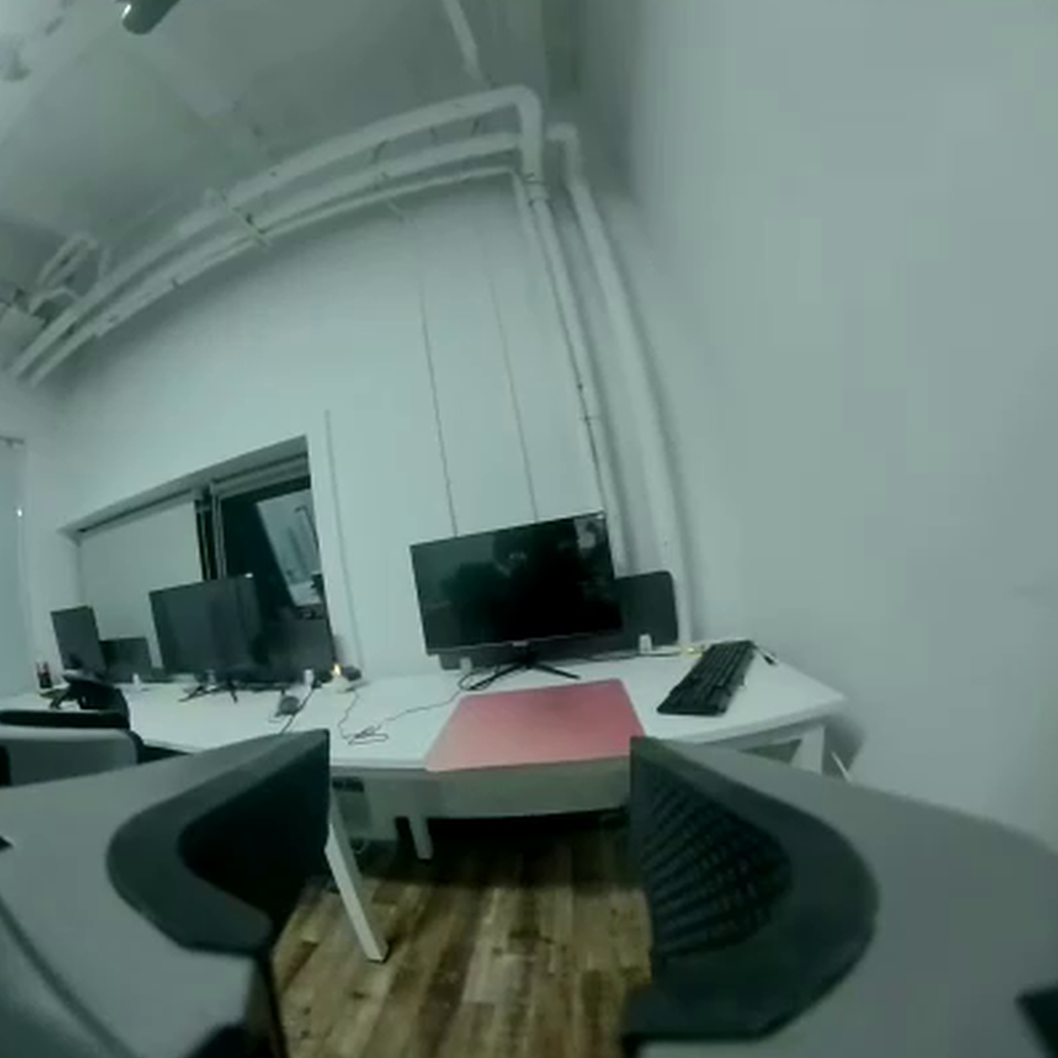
length estimate for the monitor at pixel (543, 580) = 2.0 ft.
the monitor at pixel (543, 580) - width = 1.2 ft.
